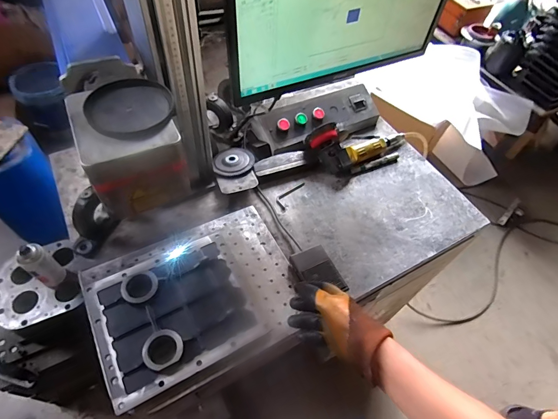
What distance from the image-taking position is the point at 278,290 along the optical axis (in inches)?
23.99

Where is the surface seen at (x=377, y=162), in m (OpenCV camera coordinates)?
(0.235, -0.112, 0.818)

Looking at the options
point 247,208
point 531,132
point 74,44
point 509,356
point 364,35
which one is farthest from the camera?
point 531,132

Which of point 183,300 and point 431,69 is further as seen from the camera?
point 431,69

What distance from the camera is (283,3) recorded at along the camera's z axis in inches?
19.68

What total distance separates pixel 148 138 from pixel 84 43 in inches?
9.87

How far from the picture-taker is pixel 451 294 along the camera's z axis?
1480 millimetres

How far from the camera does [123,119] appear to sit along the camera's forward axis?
0.367 meters

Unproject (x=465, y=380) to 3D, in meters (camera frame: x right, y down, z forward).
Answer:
(0.681, 0.627, 1.254)

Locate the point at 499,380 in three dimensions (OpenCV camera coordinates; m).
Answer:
(0.819, 0.635, 1.270)

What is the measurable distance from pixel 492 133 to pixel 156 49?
1829 mm

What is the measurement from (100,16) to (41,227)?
1.032 meters

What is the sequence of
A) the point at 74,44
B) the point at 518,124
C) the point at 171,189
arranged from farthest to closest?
the point at 518,124, the point at 74,44, the point at 171,189

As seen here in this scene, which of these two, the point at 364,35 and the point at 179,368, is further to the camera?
the point at 364,35

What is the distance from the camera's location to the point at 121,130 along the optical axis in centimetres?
35.9

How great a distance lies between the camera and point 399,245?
27.48 inches

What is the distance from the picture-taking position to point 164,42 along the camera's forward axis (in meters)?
0.480

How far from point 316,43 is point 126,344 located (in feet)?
1.870

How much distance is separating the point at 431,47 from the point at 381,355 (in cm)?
159.7

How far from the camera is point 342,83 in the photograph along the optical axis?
35.02 inches

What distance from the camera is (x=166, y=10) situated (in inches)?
17.75

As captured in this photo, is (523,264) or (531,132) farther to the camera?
(531,132)

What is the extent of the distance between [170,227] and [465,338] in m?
1.240
